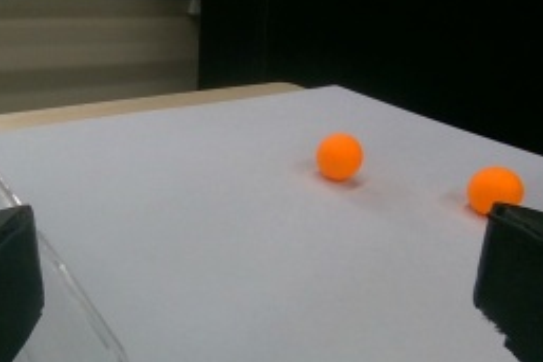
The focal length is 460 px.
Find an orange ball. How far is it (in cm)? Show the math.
Position in the image: (341, 153)
Endpoints: (340, 134), (340, 181)
Size in the image = 181 - 134 = 47 px
Actual size: about 4.0 cm
Distance from the camera = focal length * actual size / size in the image = 460 * 4.0 / 47 = 39.1 cm
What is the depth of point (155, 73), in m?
1.824
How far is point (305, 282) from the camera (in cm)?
27.7
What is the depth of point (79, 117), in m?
0.534
